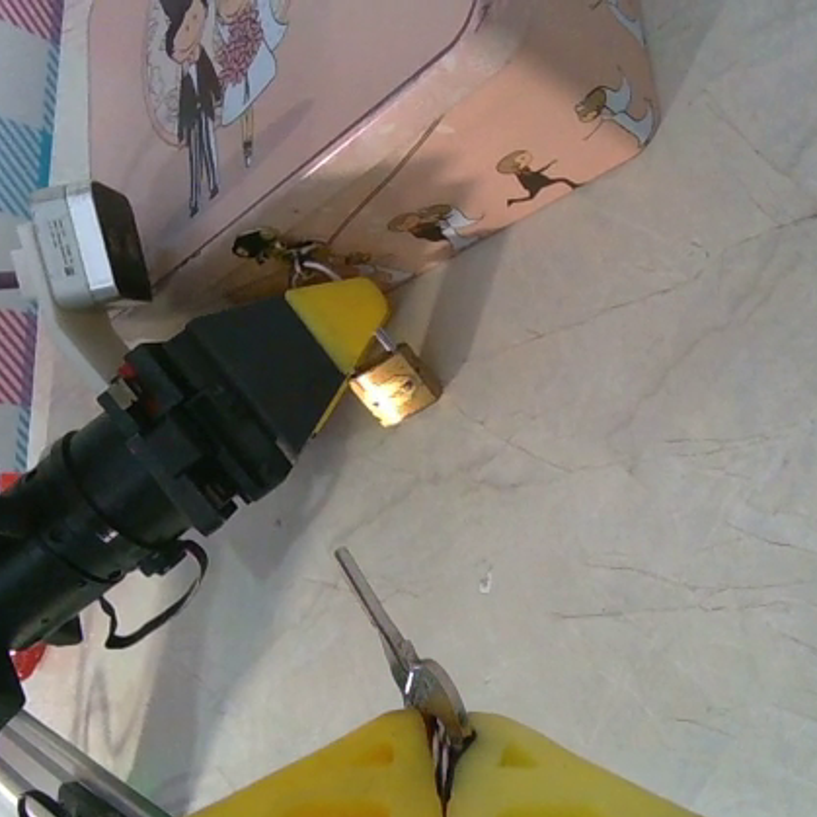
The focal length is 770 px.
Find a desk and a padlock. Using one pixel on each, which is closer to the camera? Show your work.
Desk: pixel (790, 490), depth ≈ 21.1 cm
Padlock: pixel (394, 387), depth ≈ 30.0 cm
Depths: 21.1 < 30.0
Answer: desk
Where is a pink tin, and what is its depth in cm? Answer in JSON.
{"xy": [324, 117], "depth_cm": 23.3}
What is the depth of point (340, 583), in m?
0.345
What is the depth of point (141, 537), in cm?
26.9
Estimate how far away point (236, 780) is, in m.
0.392
